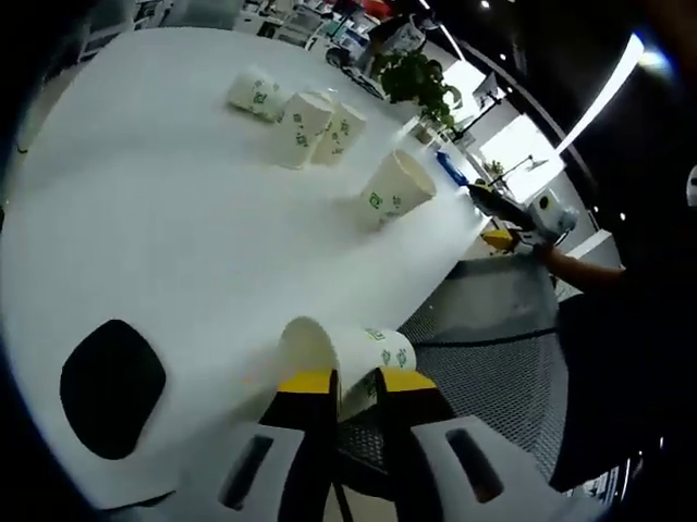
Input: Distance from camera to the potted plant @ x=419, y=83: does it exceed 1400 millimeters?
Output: no
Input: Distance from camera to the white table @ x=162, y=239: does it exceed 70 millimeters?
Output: yes
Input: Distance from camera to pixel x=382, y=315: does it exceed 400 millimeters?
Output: no
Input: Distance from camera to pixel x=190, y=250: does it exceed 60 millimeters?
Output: yes
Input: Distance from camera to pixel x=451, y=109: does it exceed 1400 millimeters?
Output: no
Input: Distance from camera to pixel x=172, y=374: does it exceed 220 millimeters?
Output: no
